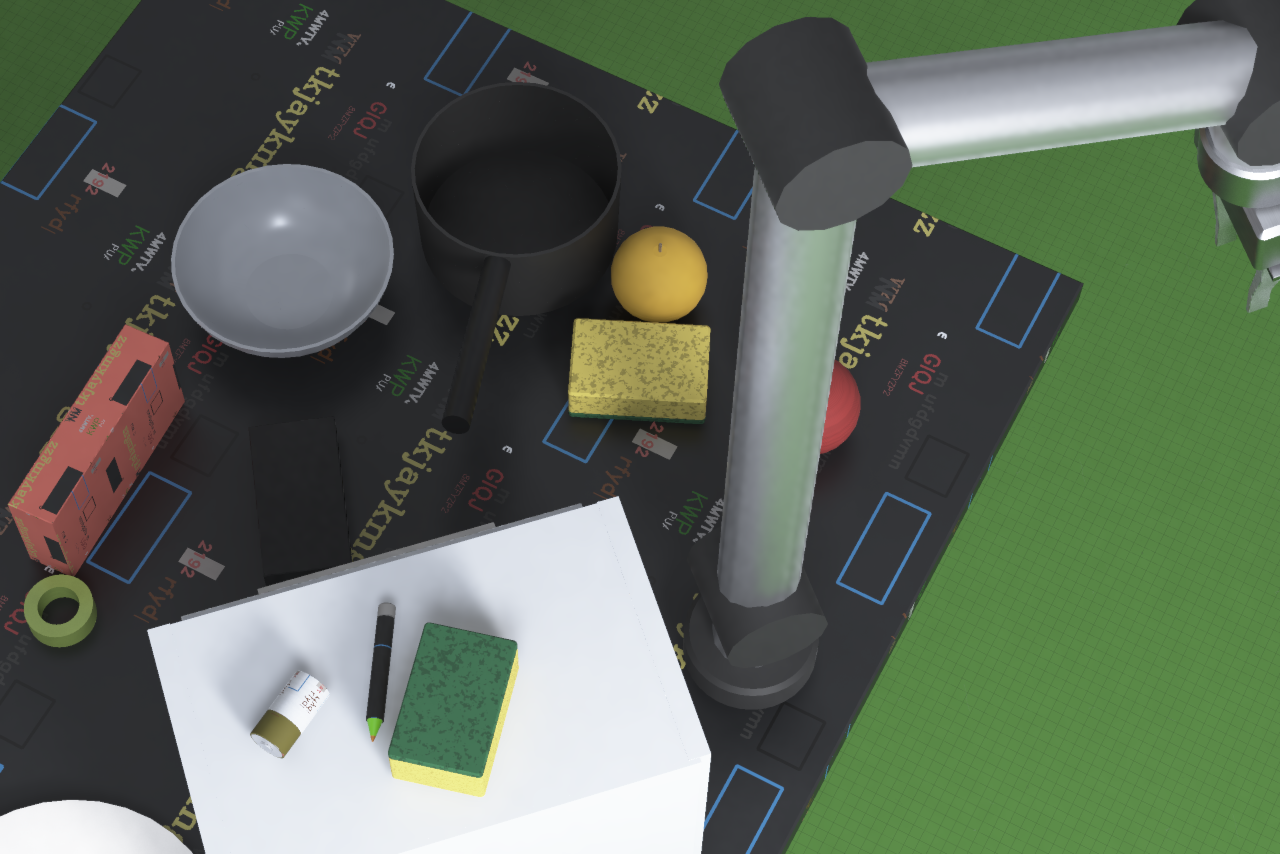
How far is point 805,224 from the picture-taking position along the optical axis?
1467mm

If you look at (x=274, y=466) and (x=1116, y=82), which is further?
(x=274, y=466)

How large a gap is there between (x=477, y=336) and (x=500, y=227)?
0.199 meters

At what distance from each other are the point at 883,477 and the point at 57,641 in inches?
25.94

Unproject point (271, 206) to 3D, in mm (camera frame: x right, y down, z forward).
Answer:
(-306, -183, 2244)

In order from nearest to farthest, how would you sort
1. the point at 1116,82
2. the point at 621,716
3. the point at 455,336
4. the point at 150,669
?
1. the point at 1116,82
2. the point at 621,716
3. the point at 150,669
4. the point at 455,336

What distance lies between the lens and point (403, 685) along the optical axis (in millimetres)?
1723

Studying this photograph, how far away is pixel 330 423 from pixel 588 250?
0.250 meters

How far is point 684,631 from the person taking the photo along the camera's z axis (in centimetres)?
206.0

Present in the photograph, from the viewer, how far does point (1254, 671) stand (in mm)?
3117

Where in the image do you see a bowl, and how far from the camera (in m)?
(282,260), 2.244 m

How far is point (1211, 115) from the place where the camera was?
1.535 metres

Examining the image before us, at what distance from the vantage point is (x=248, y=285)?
7.325 feet

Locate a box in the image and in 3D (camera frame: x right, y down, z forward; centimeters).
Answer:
(97, 451), at (-41.2, 1.9, 205.4)

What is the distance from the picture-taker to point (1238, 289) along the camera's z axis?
336.2cm

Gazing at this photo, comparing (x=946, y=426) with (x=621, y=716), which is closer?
(x=621, y=716)

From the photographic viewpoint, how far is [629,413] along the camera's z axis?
217.1 cm

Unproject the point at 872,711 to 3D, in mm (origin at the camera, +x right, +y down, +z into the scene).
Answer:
(266, 325, 3087)

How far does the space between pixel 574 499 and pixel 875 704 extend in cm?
103.0
